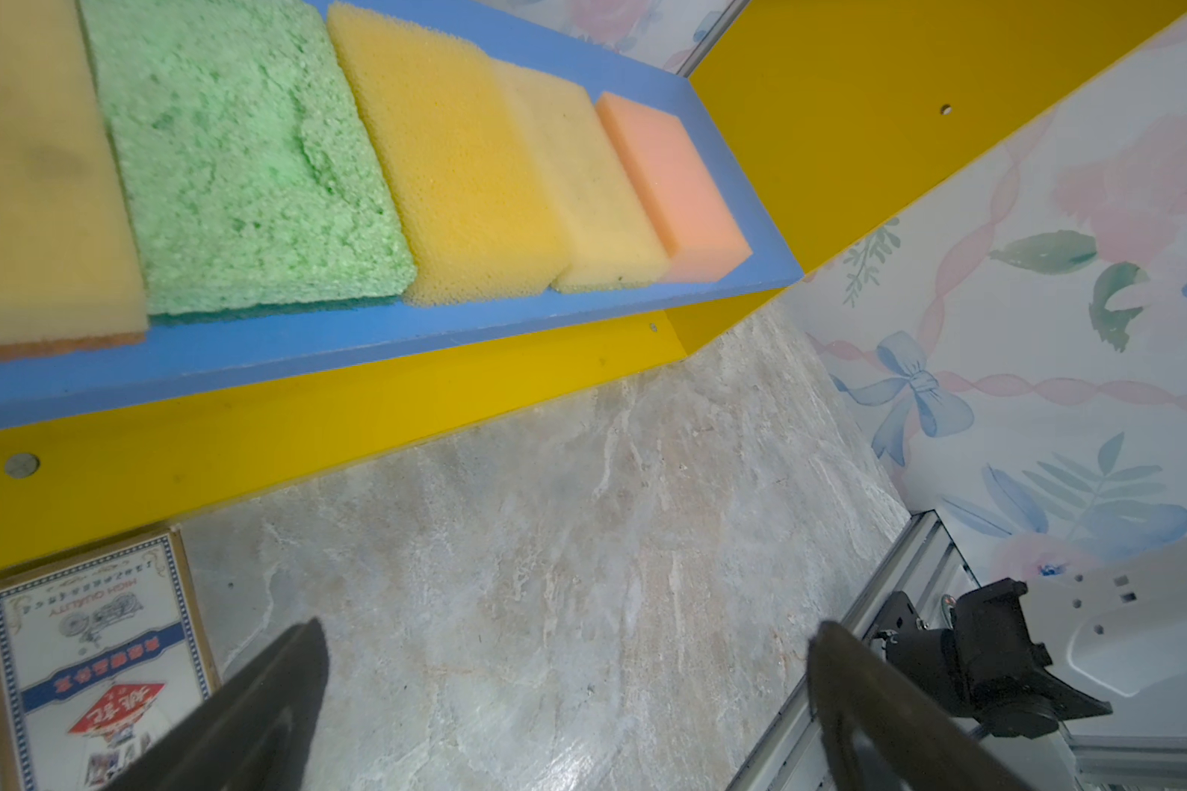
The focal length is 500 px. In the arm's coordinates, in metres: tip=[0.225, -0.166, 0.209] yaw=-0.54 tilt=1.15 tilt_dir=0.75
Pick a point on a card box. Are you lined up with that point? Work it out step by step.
Card box: pixel (94, 669)
Spot straight below the gripper: (328, 702)
Error right in the picture ≈ -0.088 m
Error up in the picture ≈ 0.008 m
Picture right, in the arm's axes = (cos(yaw), sin(yaw)) = (cos(-0.54), sin(-0.54)) = (0.858, -0.514)
Picture up, in the arm's axes = (-sin(yaw), cos(yaw)) = (0.514, 0.858)
Move = error right × picture right + error up × picture up = -0.088 × (0.858, -0.514) + 0.008 × (0.514, 0.858) = (-0.071, 0.052) m
Goal = tip + move = (0.225, -0.166) + (-0.071, 0.052) = (0.154, -0.114) m
Length of the move = √((-0.071)² + 0.052²) = 0.088 m
Lined up (within 0.02 m)? 0.088 ≥ 0.02, so no
